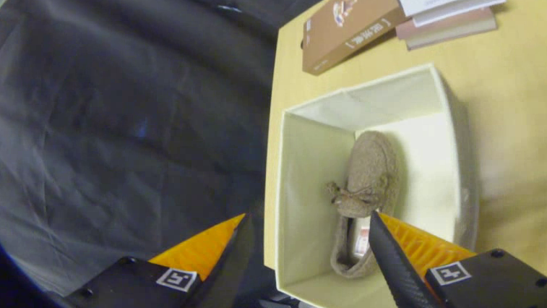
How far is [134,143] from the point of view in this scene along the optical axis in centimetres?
63.1

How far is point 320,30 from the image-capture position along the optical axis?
47.0cm

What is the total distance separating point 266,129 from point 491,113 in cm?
74.6

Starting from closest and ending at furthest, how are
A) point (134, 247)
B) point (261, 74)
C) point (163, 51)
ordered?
point (134, 247), point (163, 51), point (261, 74)

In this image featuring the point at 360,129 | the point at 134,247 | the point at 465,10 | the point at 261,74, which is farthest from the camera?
the point at 261,74

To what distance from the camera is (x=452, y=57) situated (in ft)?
0.866

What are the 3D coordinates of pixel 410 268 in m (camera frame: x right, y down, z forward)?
(0.055, 0.059, 0.079)

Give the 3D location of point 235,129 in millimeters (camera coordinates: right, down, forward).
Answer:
(-133, -94, 820)

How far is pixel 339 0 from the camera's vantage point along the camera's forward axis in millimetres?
412

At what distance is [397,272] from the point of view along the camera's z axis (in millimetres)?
87

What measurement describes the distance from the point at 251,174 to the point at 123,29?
74.6 centimetres

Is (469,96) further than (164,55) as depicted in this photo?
No

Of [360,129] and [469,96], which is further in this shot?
[360,129]

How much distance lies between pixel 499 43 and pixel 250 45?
814 millimetres

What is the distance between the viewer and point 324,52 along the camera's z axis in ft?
1.461

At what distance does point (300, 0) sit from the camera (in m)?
0.702

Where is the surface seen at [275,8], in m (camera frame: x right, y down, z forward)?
(-0.016, -0.636, 0.754)

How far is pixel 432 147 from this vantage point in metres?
0.279

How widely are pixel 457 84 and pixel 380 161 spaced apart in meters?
0.183

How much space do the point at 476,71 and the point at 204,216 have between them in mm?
816

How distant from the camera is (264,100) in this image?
887 millimetres

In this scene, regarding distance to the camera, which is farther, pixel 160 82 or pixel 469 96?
pixel 160 82

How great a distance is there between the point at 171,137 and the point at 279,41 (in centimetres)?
52.1
